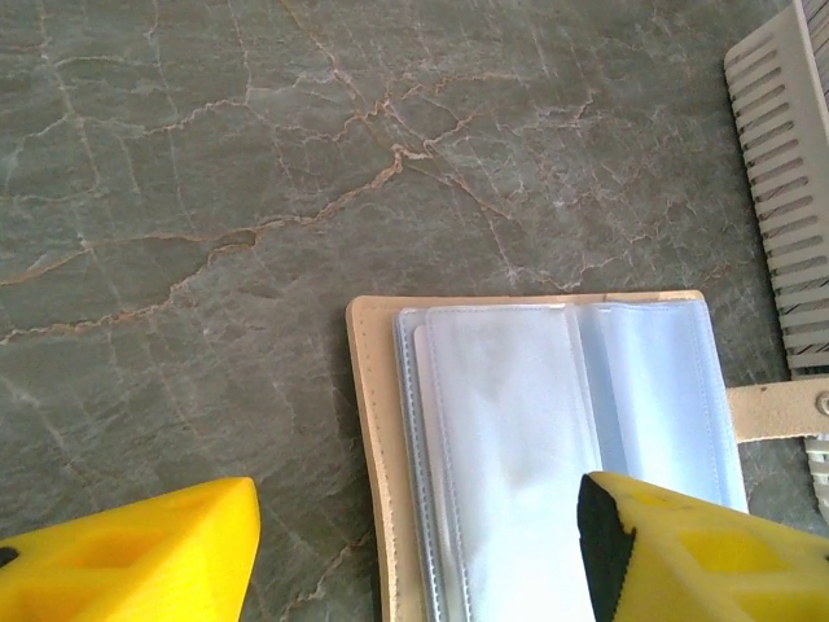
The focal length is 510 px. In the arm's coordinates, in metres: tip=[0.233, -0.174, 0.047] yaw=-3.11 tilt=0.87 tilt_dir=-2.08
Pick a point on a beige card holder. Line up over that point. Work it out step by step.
Beige card holder: at (784, 408)
Spot straight below the gripper: (334, 488)
Error right in the image ~ 0.188 m
Error up in the image ~ 0.024 m
Image right, in the arm's axes = (cos(yaw), sin(yaw)) = (cos(-3.11), sin(-3.11)) = (-1.000, -0.032)
Image up, in the arm's axes = (-sin(yaw), cos(yaw)) = (0.032, -1.000)
Move = error right * image right + error up * image up = 0.188 * (-1.000, -0.032) + 0.024 * (0.032, -1.000) = (-0.187, -0.030) m
Goal = tip + move = (0.233, -0.174) + (-0.187, -0.030) = (0.046, -0.204) m
Distance to move = sqrt((-0.187)**2 + (-0.030)**2) = 0.189 m
Lined up to begin with (within 0.02 m)? 0.189 >= 0.02, so no
